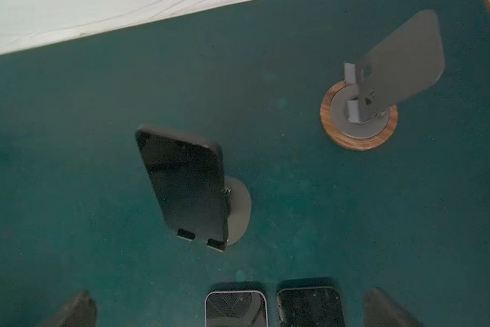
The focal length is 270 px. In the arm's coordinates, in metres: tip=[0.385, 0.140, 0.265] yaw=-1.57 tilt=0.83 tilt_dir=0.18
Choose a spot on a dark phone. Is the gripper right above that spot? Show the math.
Dark phone: pixel (181, 159)
Spot straight below the gripper: (264, 269)
Offset right in the picture ≈ -0.051 m
Offset up in the picture ≈ 0.081 m
Picture right, in the arm's axes = (cos(yaw), sin(yaw)) = (cos(-1.57), sin(-1.57)) = (0.001, -1.000)
Picture up, in the arm's axes = (-sin(yaw), cos(yaw)) = (1.000, 0.001)
Move = offset right × picture right + offset up × picture up = -0.051 × (0.001, -1.000) + 0.081 × (1.000, 0.001) = (0.081, 0.051) m
Goal = tip + move = (0.385, 0.140) + (0.081, 0.051) = (0.466, 0.191) m
Length of the move = √(0.081² + 0.051²) = 0.096 m
Lined up (within 0.02 m)? 0.096 ≥ 0.02, so no
